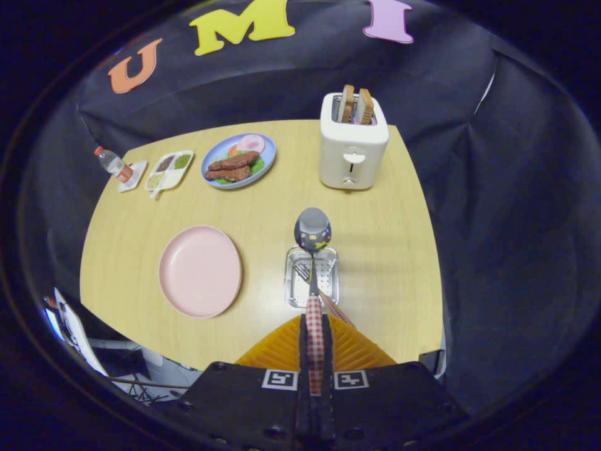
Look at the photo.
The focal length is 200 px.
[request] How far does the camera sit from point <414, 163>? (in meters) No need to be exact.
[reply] approx. 0.74 m
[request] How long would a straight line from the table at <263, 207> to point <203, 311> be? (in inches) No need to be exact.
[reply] approx. 11 in
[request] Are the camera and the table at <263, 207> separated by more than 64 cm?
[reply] no
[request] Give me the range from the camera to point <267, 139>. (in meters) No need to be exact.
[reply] approx. 0.49 m
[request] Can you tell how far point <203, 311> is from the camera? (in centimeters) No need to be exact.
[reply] approx. 32 cm
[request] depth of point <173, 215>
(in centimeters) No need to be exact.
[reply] approx. 44 cm
